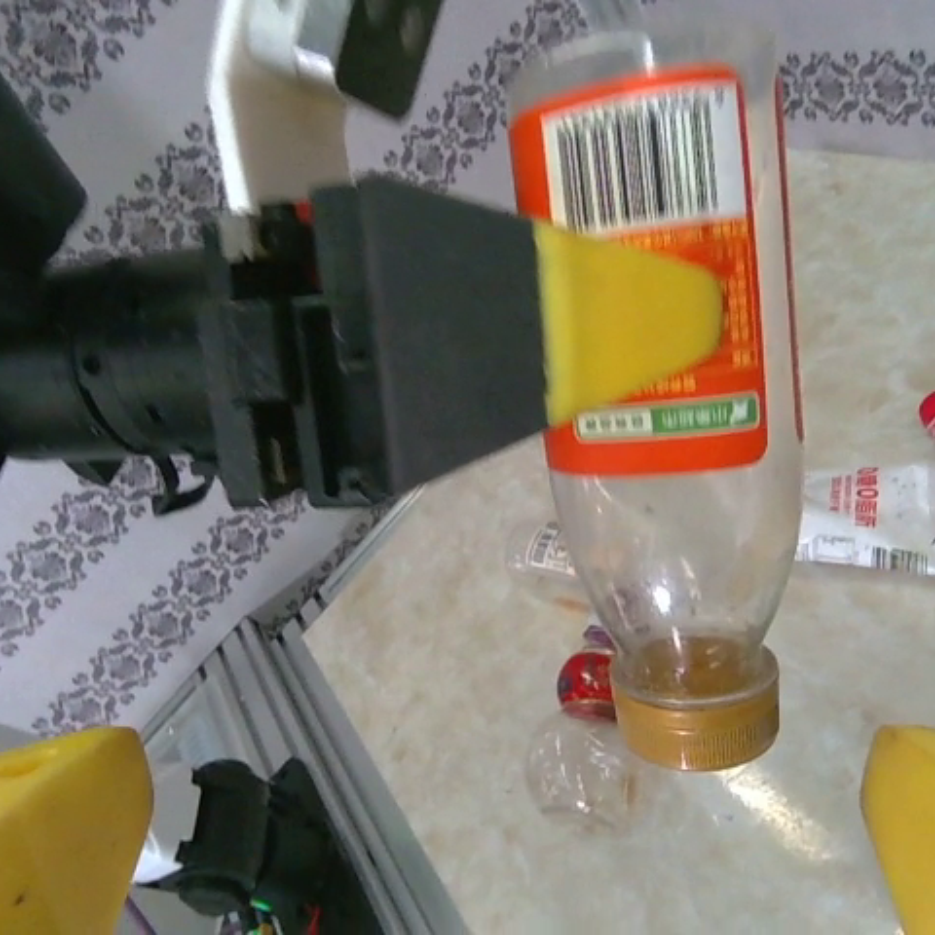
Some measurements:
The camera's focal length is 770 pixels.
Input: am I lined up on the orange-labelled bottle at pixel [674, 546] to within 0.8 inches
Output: no
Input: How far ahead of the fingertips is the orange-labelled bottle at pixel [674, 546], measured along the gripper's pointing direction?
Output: about 2.9 inches
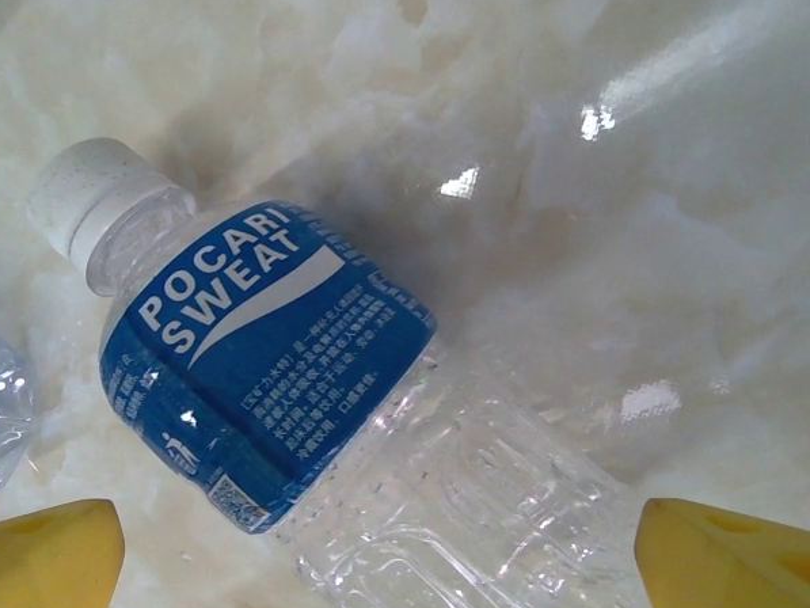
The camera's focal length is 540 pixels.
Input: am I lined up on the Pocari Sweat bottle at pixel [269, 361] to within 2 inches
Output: yes
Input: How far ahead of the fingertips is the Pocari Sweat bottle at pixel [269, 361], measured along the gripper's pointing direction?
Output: about 0.6 inches
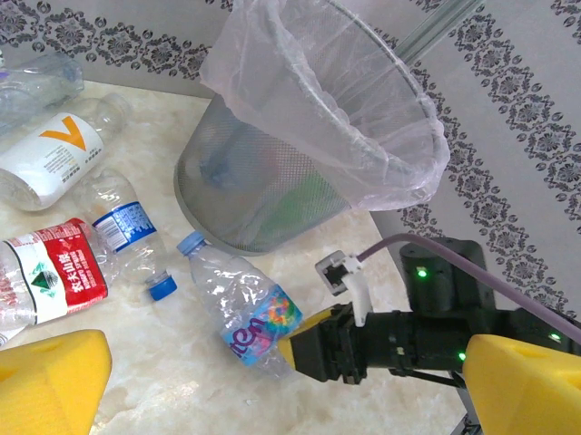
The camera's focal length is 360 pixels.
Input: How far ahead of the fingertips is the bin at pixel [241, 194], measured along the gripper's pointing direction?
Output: about 12.8 inches
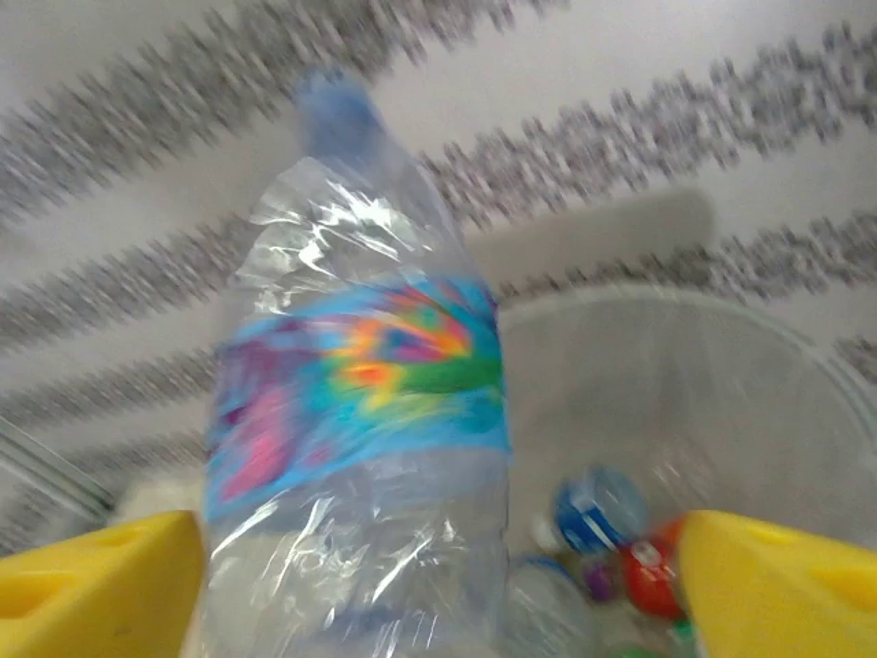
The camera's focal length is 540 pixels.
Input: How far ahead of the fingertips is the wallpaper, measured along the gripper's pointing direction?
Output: about 12.5 inches
